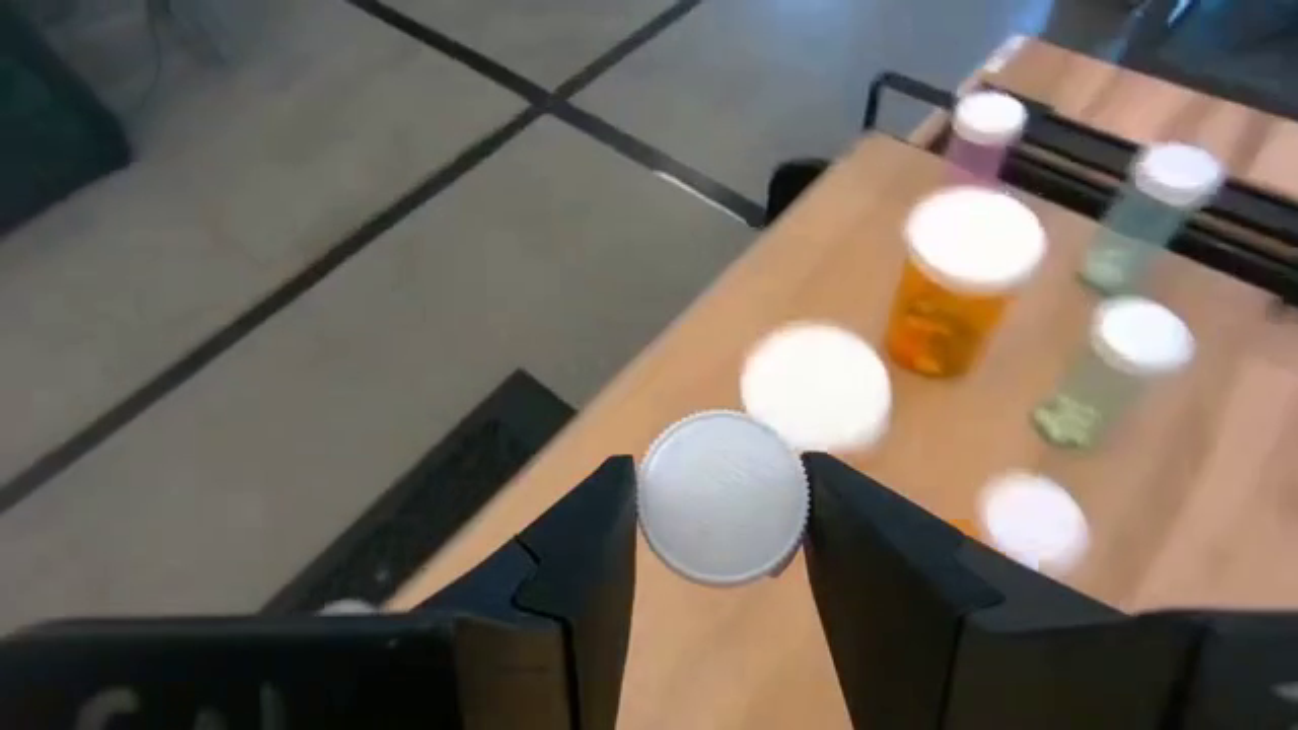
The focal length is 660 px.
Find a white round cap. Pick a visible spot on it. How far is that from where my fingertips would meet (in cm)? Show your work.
Where the fingertips would meet: at (716, 486), depth ≈ 11.0 cm
White round cap: at (723, 497), depth ≈ 10.1 cm
Ahead = object depth - fingertip depth = 10.1 - 11.0 = -0.9 cm
Right of the fingertips ≈ 0.0 cm
Down from the fingertips ≈ 0.0 cm
Distance = √(ahead² + right² + down²) = √((-0.9)² + 0.0² + 0.0²) = 0.9 cm
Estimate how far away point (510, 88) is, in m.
2.071
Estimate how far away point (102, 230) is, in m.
1.909
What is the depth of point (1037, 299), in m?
0.286
